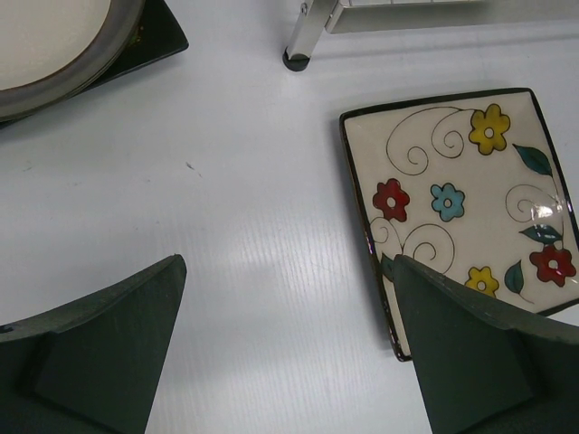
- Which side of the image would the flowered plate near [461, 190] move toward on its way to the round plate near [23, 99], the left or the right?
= left
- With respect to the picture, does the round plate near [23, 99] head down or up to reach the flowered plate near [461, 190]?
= down
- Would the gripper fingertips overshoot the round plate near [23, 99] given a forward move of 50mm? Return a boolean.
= false
